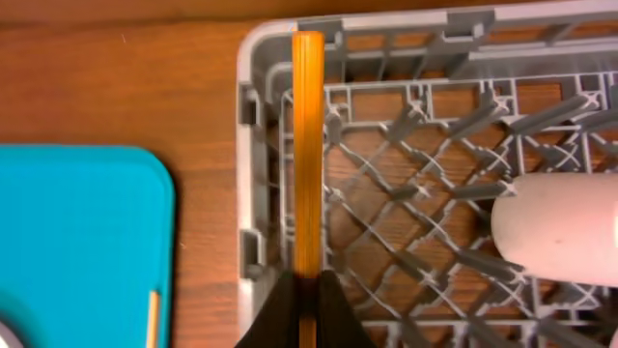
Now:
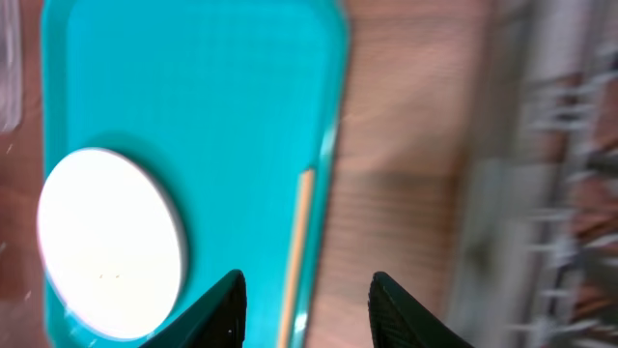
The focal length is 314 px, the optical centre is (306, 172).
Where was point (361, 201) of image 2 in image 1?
[199, 310]
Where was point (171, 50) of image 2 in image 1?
[31, 204]
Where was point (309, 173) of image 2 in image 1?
[155, 294]
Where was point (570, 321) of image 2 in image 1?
out of view
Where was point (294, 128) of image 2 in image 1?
[141, 257]
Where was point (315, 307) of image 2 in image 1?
out of view
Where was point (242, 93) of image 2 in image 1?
[96, 234]
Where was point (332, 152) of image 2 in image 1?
[172, 273]
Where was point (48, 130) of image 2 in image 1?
out of view
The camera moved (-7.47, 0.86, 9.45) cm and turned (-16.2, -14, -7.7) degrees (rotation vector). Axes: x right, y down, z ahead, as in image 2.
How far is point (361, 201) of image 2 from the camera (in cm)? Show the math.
Same point in image 1: (199, 310)
Lens distortion: small
Corrected for the turn = (199, 310) rotated by (16.2, 14, 7.7) degrees = (275, 200)
Shift in x = 275 − 361 = -86 px
Pixels from centre = 275 − 306 = -31 px
Depth = (focal length × move right − pixels from centre × move ahead) ÷ shift = (314 × (-7.47) − (-31) × 9.45) ÷ (-86) = (-2345.58 − (-292.95)) ÷ (-86) = -2052.63 ÷ (-86) = 23.9 cm
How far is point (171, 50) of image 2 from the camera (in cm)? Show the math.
Same point in image 1: (31, 204)
Lens distortion: small
Corrected for the turn = (31, 204) rotated by (16.2, 14, 7.7) degrees = (144, 88)
Shift in y = 88 − 50 = 38 px
Pixels from centre = 88 − 172 = -84 px
Depth = (focal length × move down − pixels from centre × move ahead) ÷ shift = (314 × 0.86 − (-84) × 9.45) ÷ 38 = (270.04 − (-793.8)) ÷ 38 = 1063.84 ÷ 38 = 28.0 cm
